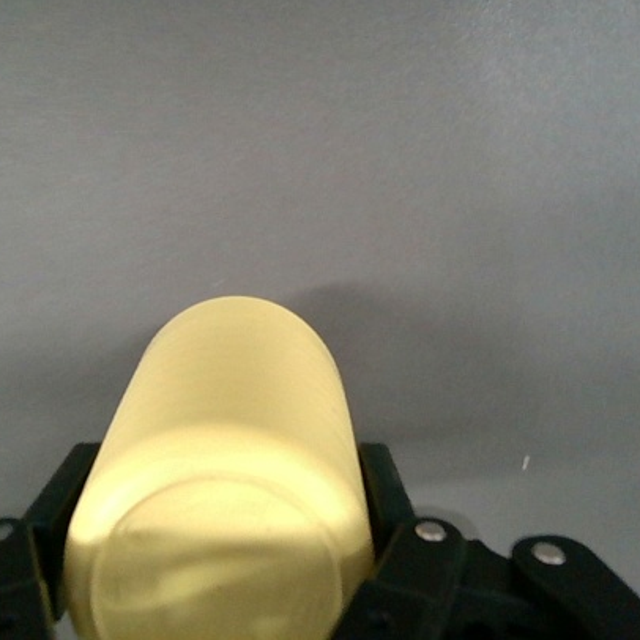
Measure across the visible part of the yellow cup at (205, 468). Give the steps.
True span ≈ 5.1 cm
Edges: (93, 468), (358, 468)
Apparent span = 358 − 93 = 265 px
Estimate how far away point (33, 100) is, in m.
0.232
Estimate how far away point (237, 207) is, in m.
0.233
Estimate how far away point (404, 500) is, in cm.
12.8
